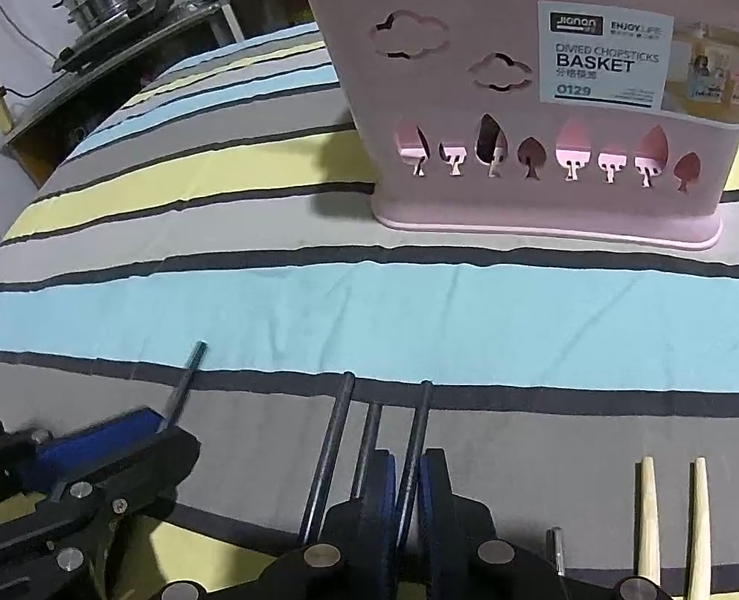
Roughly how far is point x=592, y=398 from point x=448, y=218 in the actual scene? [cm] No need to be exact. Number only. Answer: 9
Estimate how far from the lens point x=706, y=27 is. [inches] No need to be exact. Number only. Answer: 3
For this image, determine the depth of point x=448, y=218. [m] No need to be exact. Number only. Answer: 0.17
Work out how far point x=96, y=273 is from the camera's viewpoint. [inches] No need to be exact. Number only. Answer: 9
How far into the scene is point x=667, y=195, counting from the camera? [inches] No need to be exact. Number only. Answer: 5
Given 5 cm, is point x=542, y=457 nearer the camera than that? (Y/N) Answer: N.
